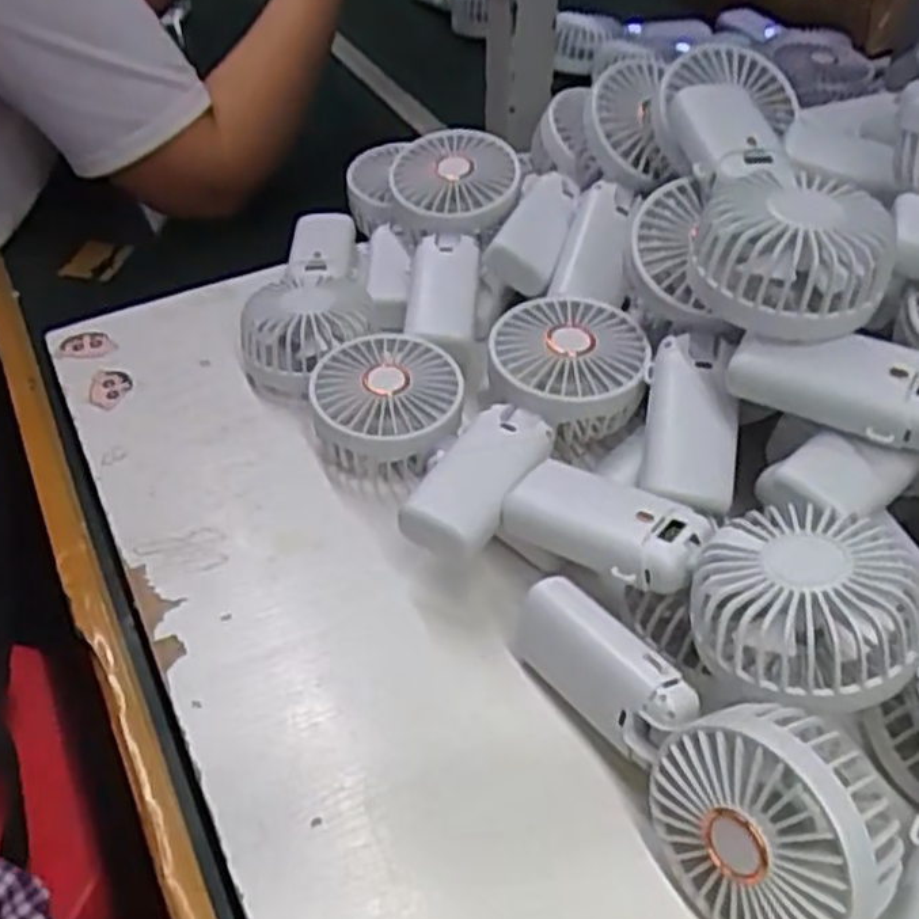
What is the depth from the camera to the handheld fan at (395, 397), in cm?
58.9
